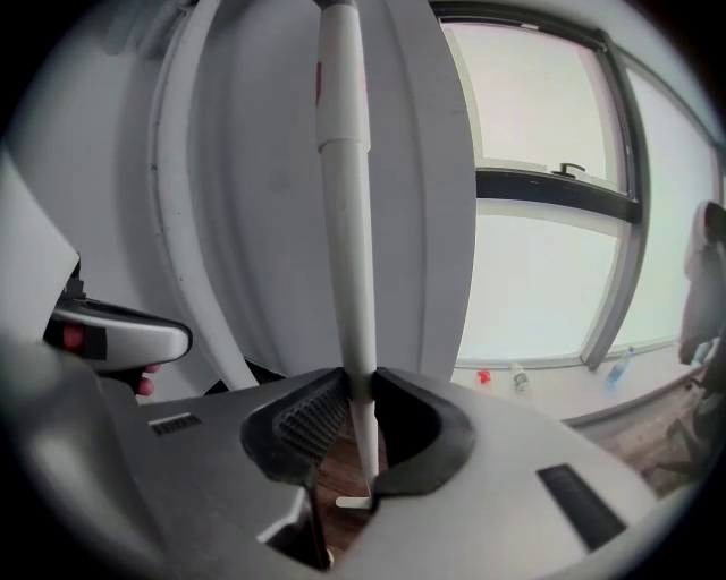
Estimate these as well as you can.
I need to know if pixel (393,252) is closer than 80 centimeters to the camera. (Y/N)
Y.

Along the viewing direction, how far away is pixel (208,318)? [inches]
Roughly 14.9 inches.

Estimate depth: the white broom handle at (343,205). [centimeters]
Roughly 7.2 centimeters.

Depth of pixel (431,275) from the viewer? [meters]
Roughly 0.342 meters.

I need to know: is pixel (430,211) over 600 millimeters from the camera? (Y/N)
N.

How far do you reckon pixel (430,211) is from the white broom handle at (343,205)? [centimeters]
Roughly 27.9 centimeters.

